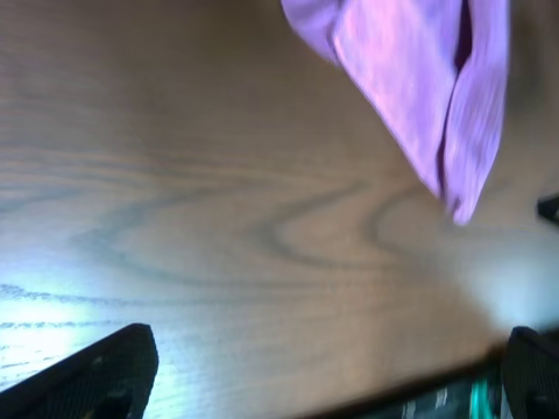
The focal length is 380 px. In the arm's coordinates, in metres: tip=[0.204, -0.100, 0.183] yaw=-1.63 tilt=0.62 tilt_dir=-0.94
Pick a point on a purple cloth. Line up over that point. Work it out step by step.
Purple cloth: pixel (394, 40)
Spot straight below the gripper: (188, 238)
Offset right in the picture ≈ 0.153 m
Offset up in the picture ≈ 0.153 m
Picture right, in the arm's axes = (cos(yaw), sin(yaw)) = (cos(-1.63), sin(-1.63)) = (-0.059, -0.998)
Picture up, in the arm's axes = (-sin(yaw), cos(yaw)) = (0.998, -0.059)
Move = offset right × picture right + offset up × picture up = 0.153 × (-0.059, -0.998) + 0.153 × (0.998, -0.059) = (0.144, -0.162) m
New position = tip + move = (0.204, -0.100) + (0.144, -0.162) = (0.348, -0.262) m
Length of the move = √(0.144² + (-0.162)²) = 0.217 m
Already lined up (within 0.02 m)? 0.217 ≥ 0.02, so no
